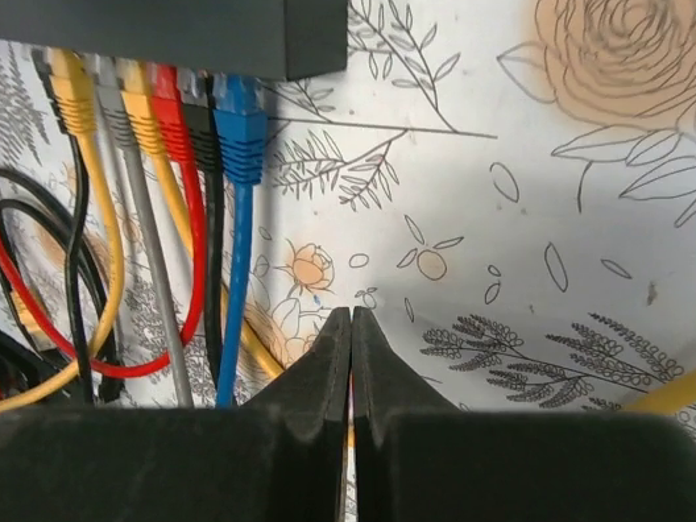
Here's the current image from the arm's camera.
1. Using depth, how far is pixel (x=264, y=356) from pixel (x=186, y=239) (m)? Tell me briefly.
It comes to 0.055 m.
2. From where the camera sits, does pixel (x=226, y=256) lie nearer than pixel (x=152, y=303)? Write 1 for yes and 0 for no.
1
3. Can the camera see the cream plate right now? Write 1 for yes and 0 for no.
0
